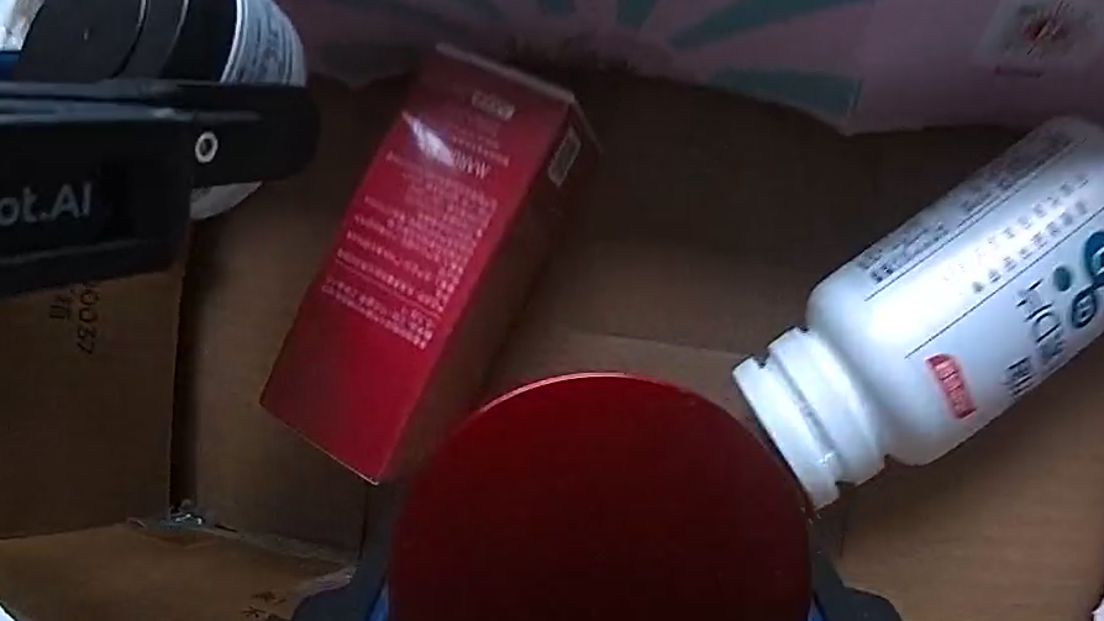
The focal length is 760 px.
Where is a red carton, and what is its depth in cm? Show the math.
Location: (415, 269)
Edge pixels: (336, 462), (522, 73)
Size in pixels = sqrt((522 - 336)^2 + (462 - 73)^2) = 431 px
Actual size ≈ 10.5 cm
Depth = focal length * actual size / size in pixels = 760 * 10.5 / 431 = 18.5 cm
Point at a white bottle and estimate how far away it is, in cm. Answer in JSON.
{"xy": [971, 294], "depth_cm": 14.1}
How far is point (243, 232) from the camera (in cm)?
23.0
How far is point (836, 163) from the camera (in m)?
0.192
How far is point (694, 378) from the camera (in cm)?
19.9
